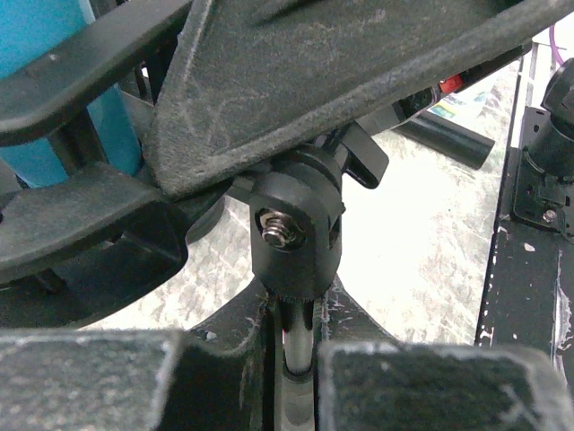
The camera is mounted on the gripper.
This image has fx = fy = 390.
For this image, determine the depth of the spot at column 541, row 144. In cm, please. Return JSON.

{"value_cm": 40.5}

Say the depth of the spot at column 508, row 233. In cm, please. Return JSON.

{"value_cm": 38.4}

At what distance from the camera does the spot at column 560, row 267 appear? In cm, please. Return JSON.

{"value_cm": 35.6}

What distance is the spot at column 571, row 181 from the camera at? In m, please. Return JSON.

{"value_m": 0.407}

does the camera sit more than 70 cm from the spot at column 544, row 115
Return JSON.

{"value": false}

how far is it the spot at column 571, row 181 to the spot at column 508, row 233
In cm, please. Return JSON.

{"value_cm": 10.9}

